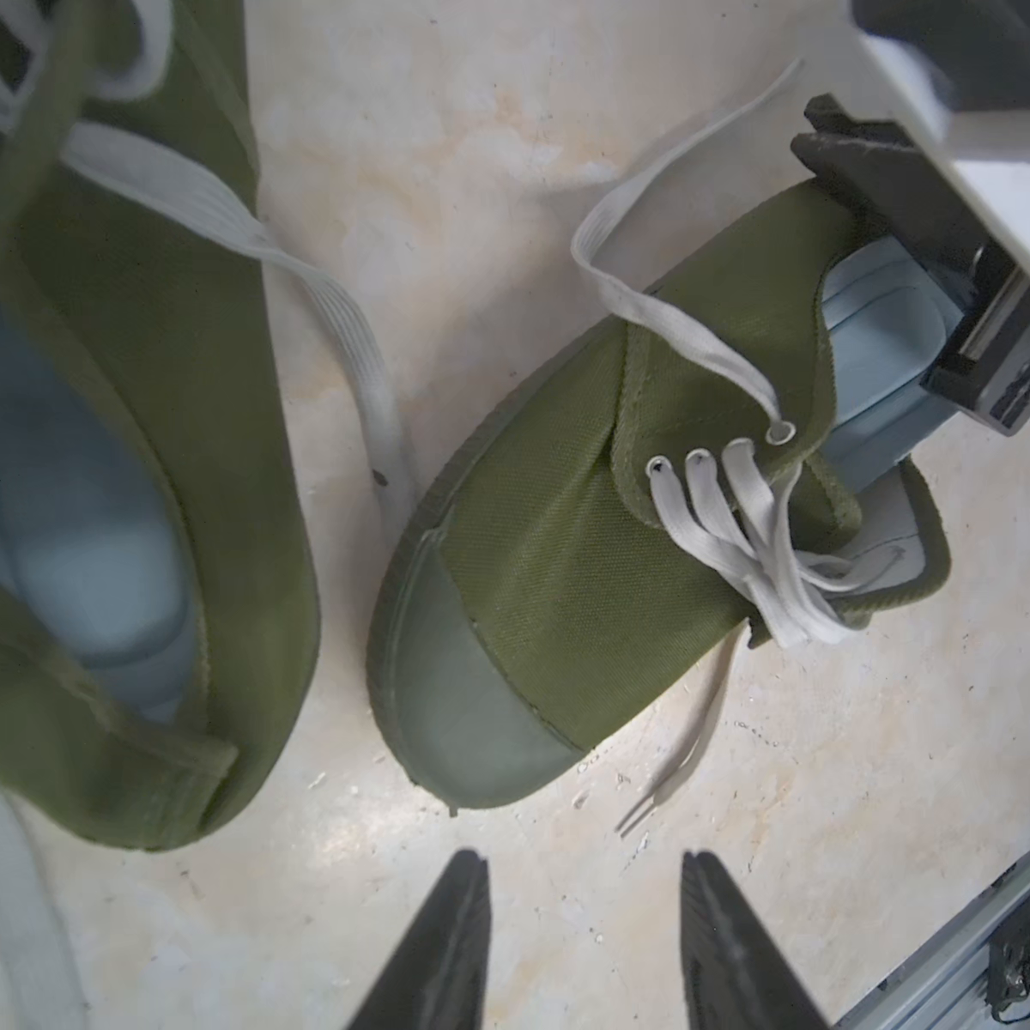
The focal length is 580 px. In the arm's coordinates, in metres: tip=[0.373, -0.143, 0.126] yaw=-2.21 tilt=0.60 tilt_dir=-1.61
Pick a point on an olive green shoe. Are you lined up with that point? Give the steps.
Olive green shoe: at (554, 553)
Spot straight below the gripper: (430, 697)
Offset right in the image ≈ 0.034 m
Offset up in the image ≈ 0.038 m
Image right, in the arm's axes = (cos(yaw), sin(yaw)) = (cos(-2.21), sin(-2.21)) = (-0.597, -0.803)
Image up, in the arm's axes = (-sin(yaw), cos(yaw)) = (0.803, -0.597)
Move = offset right · image right + offset up · image up = 0.034 · (-0.597, -0.803) + 0.038 · (0.803, -0.597) = (0.010, -0.050) m
New position = tip + move = (0.373, -0.143) + (0.010, -0.050) = (0.383, -0.193) m
Distance to move = √(0.010² + (-0.050)²) = 0.051 m
Lined up (within 0.02 m)? 0.051 ≥ 0.02, so no
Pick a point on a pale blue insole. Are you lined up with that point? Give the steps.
Pale blue insole: at (873, 347)
Spot straight below the gripper: (430, 697)
Offset right in the image ≈ 0.122 m
Offset up in the image ≈ 0.093 m
Image right, in the arm's axes = (cos(yaw), sin(yaw)) = (cos(-2.21), sin(-2.21)) = (-0.597, -0.803)
Image up, in the arm's axes = (-sin(yaw), cos(yaw)) = (0.803, -0.597)
Move = offset right · image right + offset up · image up = 0.122 · (-0.597, -0.803) + 0.093 · (0.803, -0.597) = (0.002, -0.153) m
New position = tip + move = (0.373, -0.143) + (0.002, -0.153) = (0.375, -0.296) m
Distance to move = √(0.002² + (-0.153)²) = 0.153 m
Lined up (within 0.02 m)? 0.153 ≥ 0.02, so no
